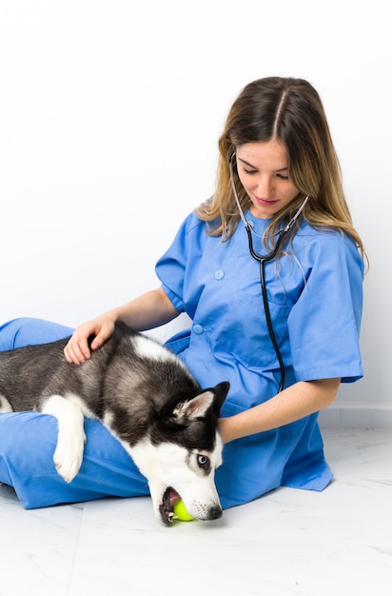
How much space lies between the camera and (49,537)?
2092 millimetres

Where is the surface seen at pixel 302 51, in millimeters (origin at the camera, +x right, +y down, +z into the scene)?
(393, -911, 2873)

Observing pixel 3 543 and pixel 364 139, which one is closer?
pixel 3 543

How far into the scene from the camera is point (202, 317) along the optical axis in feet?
8.20

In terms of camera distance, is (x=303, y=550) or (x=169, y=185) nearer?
(x=303, y=550)

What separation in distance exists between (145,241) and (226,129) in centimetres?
82

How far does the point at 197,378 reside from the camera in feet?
8.16

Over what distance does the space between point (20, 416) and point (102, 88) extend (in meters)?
1.32

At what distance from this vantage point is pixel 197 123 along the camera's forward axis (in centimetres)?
294

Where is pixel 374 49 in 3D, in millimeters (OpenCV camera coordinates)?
(661, -922, 2875)

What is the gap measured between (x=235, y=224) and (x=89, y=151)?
0.78 meters

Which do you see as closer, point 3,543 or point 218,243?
point 3,543

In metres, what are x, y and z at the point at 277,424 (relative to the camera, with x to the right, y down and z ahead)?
(0.24, 0.37, 2.26)

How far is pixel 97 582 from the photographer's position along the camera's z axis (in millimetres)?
1845

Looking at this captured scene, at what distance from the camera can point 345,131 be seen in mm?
2941

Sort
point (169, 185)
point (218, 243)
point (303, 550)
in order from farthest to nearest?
1. point (169, 185)
2. point (218, 243)
3. point (303, 550)

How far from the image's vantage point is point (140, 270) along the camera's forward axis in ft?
10.1

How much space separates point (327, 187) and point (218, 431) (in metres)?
0.79

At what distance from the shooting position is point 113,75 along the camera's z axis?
9.60 ft

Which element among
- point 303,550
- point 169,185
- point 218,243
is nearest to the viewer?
point 303,550

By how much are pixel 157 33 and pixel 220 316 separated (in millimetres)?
1152

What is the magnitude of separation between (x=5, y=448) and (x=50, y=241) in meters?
1.06

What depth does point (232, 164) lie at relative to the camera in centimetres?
244
